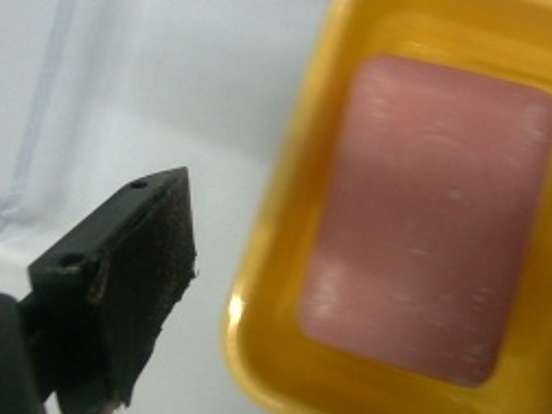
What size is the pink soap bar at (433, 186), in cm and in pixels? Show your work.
Real size ≈ 7.3 cm
Edge pixels: (390, 362), (462, 73)
Size in pixels = √((462 - 390)² + (362 - 73)²) = 298 px
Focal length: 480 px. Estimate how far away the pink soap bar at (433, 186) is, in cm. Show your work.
Depth = focal length · real size / size in pixels = 480 · 7.3 / 298 = 11.8 cm
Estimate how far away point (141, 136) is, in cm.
17.3
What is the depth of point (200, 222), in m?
0.17
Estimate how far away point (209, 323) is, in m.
0.17
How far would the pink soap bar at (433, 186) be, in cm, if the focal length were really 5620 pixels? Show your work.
Depth = focal length · real size / size in pixels = 5620 · 7.3 / 298 = 137.7 cm
